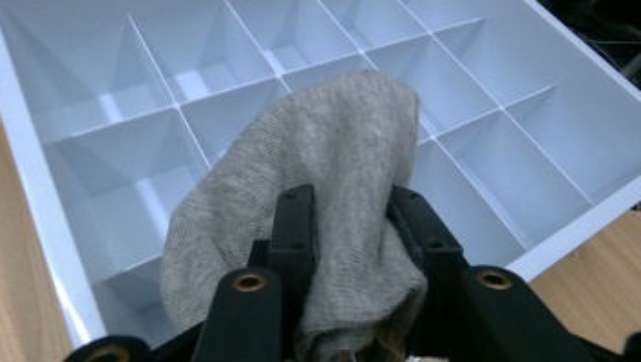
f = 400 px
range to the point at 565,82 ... 26.2 cm
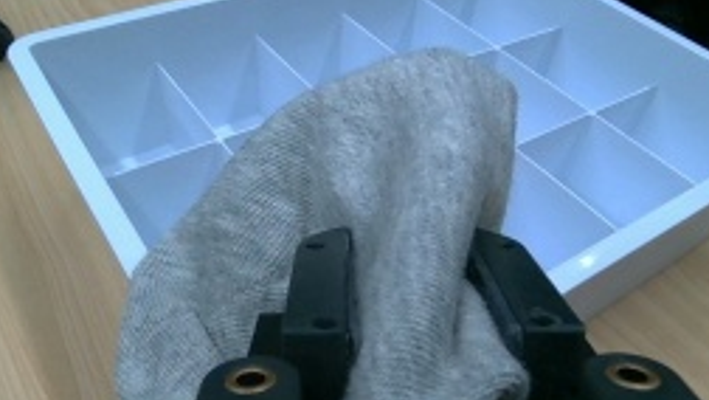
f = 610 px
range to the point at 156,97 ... 33.5 cm
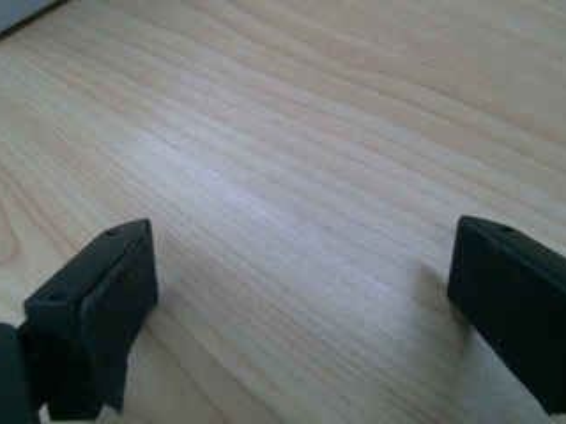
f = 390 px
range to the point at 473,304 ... 8.1 cm
